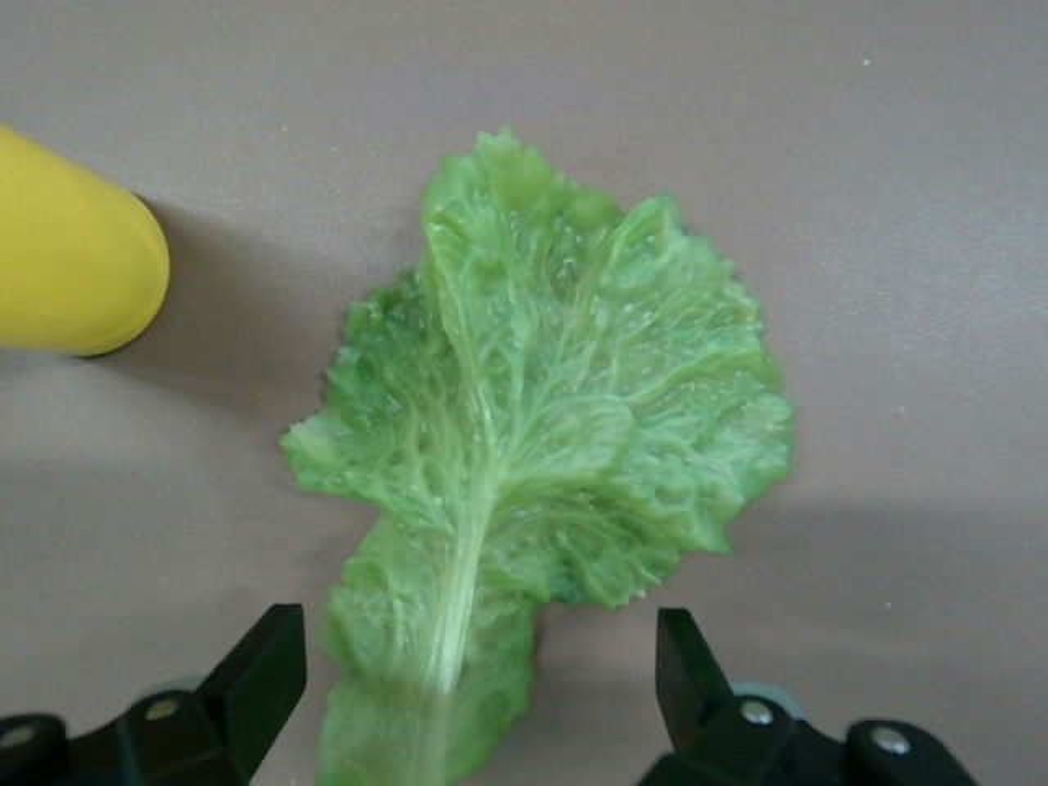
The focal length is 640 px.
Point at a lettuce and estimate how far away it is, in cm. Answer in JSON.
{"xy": [554, 408], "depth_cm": 15.1}
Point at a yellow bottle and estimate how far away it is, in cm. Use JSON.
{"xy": [82, 246], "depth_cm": 13.7}
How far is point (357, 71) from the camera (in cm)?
17.1
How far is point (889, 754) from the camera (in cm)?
9.3
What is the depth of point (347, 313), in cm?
16.9
